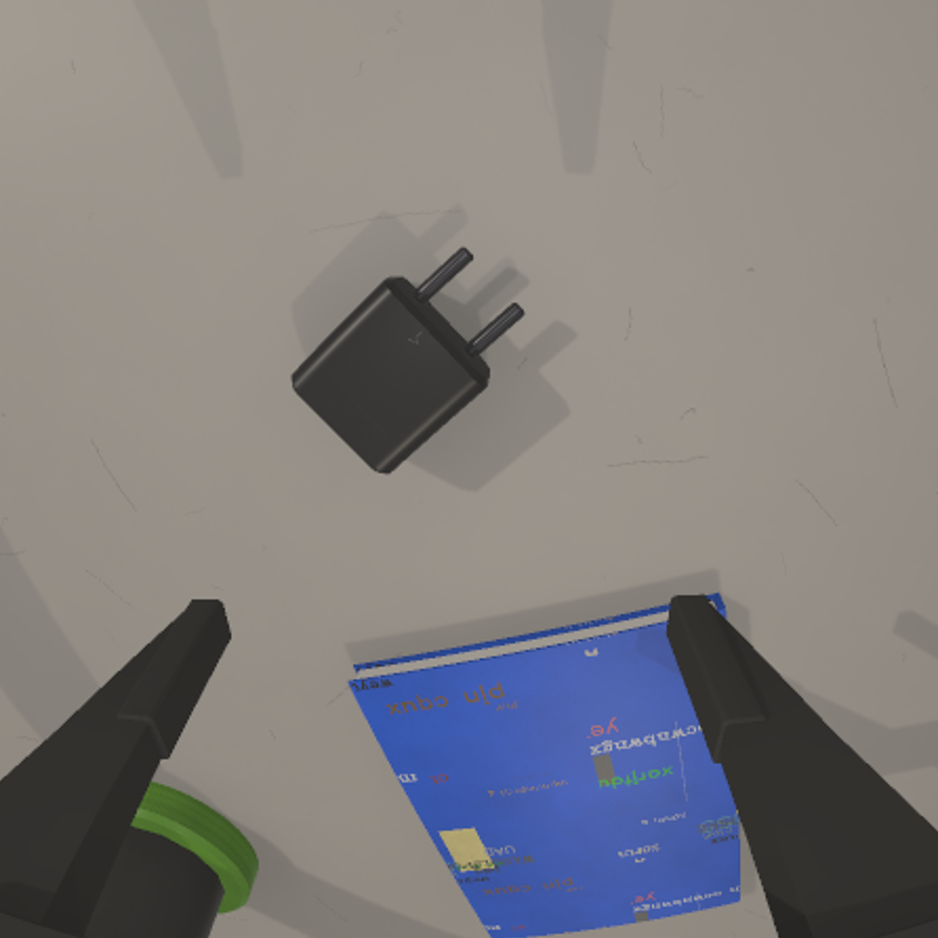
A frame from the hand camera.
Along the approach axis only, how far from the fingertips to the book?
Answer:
69 mm
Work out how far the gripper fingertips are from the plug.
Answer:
70 mm
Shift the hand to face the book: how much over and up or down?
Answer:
right: 33 mm / down: 119 mm
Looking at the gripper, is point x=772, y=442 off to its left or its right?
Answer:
right
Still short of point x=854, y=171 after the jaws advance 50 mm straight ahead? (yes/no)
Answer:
yes
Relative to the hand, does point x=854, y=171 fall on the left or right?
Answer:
right
